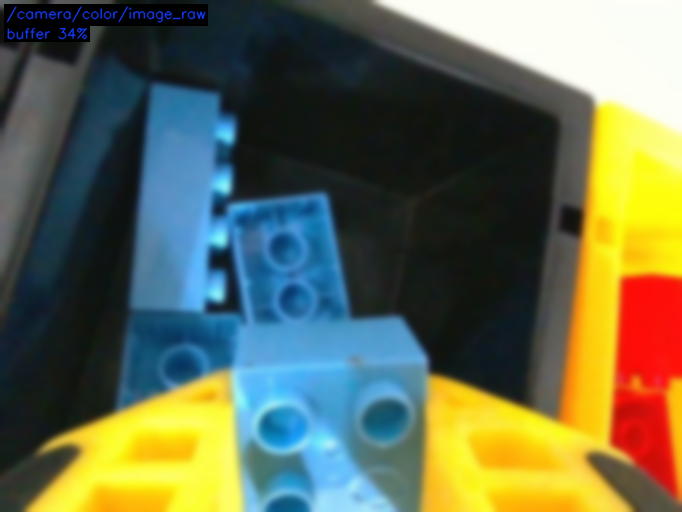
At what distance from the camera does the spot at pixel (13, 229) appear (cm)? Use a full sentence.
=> The spot at pixel (13, 229) lies at roughly 7.4 cm from the camera.
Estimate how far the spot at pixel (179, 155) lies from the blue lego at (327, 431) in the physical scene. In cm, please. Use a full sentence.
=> In the real scene, the blue lego at (327, 431) and the spot at pixel (179, 155) are separated by 8.6 cm, point to point.
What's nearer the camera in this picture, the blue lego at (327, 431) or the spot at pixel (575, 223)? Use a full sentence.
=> Of the two, the blue lego at (327, 431) and the spot at pixel (575, 223), the one nearest the camera is the blue lego at (327, 431).
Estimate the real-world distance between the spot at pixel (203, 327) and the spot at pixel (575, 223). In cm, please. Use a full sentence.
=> The spot at pixel (575, 223) lies at a distance from the spot at pixel (203, 327) of about 10.0 cm.
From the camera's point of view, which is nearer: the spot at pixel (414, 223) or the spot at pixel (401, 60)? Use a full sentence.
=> Between the spot at pixel (401, 60) and the spot at pixel (414, 223), the nearer to the camera turns out to be the spot at pixel (401, 60).
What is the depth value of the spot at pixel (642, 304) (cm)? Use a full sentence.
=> The distance from the camera to the spot at pixel (642, 304) is 17.7 cm.
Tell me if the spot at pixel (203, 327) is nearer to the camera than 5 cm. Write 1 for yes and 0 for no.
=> 0
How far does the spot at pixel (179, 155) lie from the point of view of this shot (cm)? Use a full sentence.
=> The spot at pixel (179, 155) appears at a camera distance of 12.6 cm.
